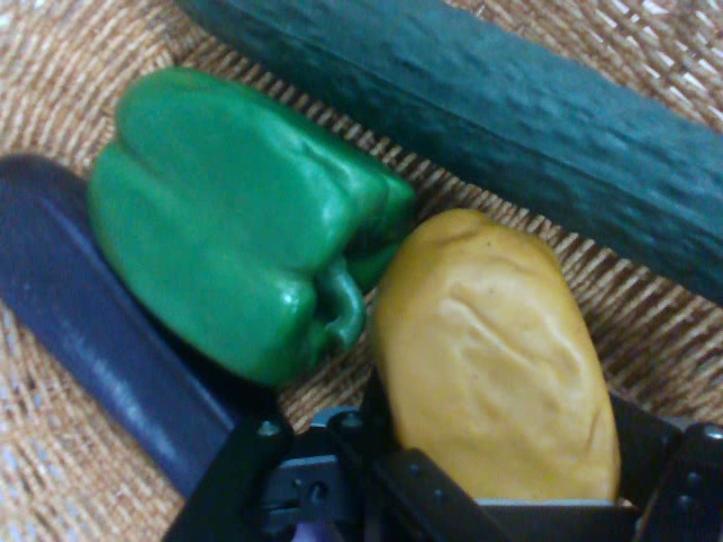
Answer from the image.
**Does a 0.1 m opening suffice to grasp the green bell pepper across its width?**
yes

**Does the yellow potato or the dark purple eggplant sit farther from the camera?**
the dark purple eggplant

